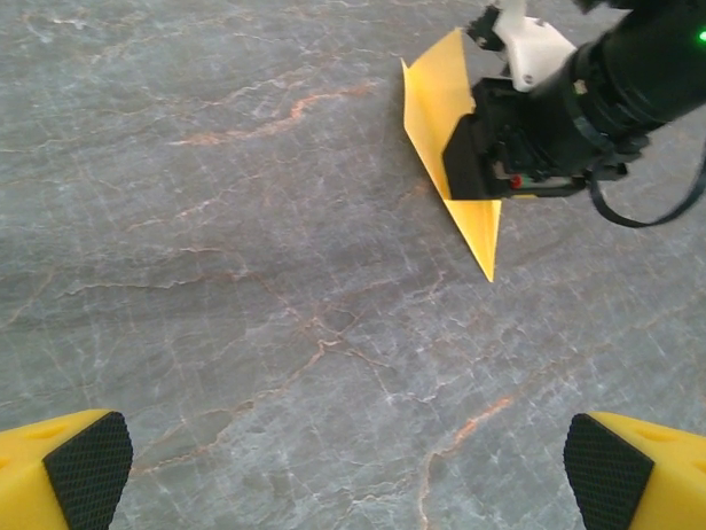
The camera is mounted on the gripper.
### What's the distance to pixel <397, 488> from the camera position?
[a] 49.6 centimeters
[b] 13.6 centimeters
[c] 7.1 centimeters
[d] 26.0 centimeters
d

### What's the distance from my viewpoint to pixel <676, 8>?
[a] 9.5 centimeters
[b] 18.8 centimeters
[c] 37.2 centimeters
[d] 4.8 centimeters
b

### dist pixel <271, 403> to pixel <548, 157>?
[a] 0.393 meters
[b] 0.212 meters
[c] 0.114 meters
b

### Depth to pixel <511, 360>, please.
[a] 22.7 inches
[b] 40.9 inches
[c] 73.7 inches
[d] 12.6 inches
d

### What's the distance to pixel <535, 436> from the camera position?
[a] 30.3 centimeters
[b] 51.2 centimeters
a

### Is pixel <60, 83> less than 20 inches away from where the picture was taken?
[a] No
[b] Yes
b

